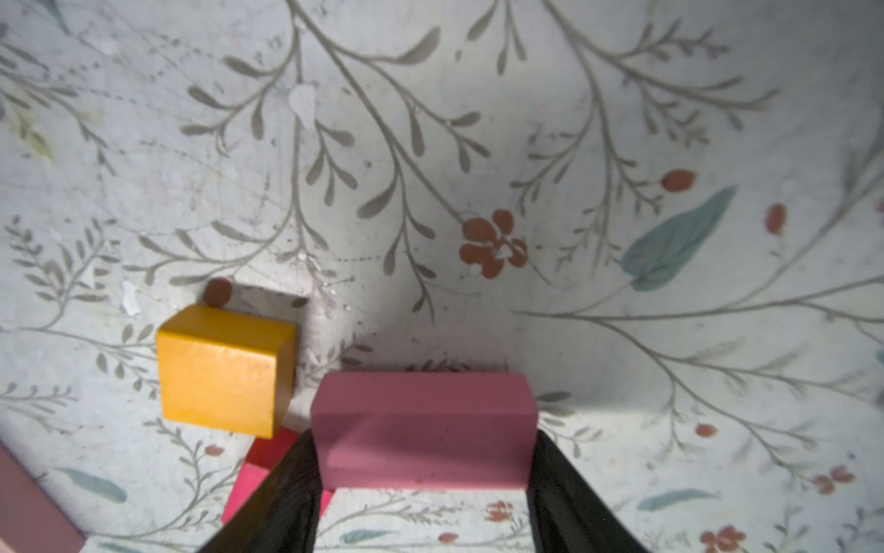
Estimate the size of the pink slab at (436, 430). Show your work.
Actual size ≈ 6.1 cm
Opposite edges: (312, 430), (536, 430)
Size in pixels = 536 - 312 = 224 px
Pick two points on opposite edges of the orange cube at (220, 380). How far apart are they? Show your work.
Actual size ≈ 3.1 cm
Opposite edges: (212, 427), (234, 312)
Size in pixels = √((234 - 212)² + (427 - 312)²) = 117 px
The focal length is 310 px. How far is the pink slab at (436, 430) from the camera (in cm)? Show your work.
Depth = focal length × actual size / size in pixels = 310 × 6.1 / 224 = 8.4 cm
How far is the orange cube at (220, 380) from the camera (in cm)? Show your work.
Depth = focal length × actual size / size in pixels = 310 × 3.1 / 117 = 8.2 cm
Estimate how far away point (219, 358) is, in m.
0.08
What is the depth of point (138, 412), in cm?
10.5
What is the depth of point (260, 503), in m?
0.07
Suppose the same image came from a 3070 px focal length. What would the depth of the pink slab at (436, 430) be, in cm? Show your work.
Depth = focal length × actual size / size in pixels = 3070 × 6.1 / 224 = 83.6 cm
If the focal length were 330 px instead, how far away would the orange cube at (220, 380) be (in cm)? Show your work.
Depth = focal length × actual size / size in pixels = 330 × 3.1 / 117 = 8.7 cm
